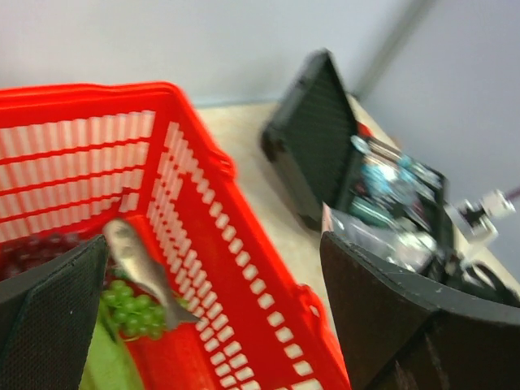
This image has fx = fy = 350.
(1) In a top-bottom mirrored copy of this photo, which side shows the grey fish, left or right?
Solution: left
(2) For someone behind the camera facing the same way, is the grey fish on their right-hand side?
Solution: no
